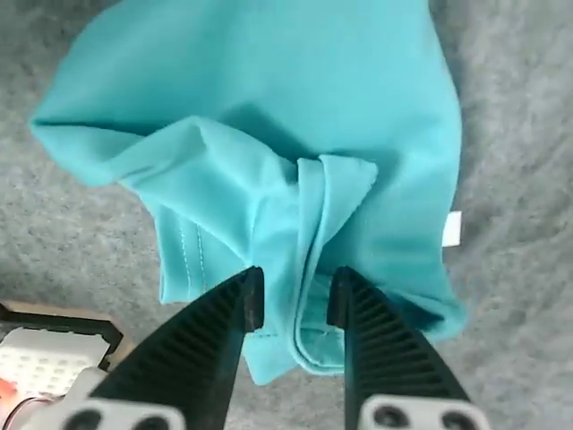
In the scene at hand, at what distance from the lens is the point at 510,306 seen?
0.196m

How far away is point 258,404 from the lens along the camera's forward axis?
0.820 ft

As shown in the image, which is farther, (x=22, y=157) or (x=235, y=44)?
(x=22, y=157)

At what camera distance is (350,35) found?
0.121m

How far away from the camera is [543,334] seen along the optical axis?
0.203 m

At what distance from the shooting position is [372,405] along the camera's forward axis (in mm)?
75

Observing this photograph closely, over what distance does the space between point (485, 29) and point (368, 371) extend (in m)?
0.119

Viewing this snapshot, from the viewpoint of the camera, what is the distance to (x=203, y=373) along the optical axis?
8.8 cm

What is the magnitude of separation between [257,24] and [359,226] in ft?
0.252

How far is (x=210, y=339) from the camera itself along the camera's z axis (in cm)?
9.8

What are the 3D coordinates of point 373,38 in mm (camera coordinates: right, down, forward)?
(24, -53, 121)

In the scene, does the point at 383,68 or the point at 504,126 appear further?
the point at 504,126

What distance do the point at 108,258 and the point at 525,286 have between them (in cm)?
20.0

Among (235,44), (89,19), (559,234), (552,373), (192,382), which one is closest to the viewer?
(192,382)

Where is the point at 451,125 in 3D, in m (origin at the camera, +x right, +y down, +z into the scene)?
(0.052, -0.030, 0.134)

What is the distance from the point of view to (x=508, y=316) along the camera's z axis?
199 millimetres

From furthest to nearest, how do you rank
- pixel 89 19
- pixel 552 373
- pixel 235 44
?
pixel 552 373 → pixel 89 19 → pixel 235 44

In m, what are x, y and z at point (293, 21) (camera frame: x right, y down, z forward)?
(0.000, -0.057, 0.118)

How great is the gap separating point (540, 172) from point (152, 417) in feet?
0.525

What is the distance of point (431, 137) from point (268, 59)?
60 mm

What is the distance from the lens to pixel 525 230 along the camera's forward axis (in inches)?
6.85

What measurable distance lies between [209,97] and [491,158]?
0.360 feet

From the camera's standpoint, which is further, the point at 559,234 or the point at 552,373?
the point at 552,373
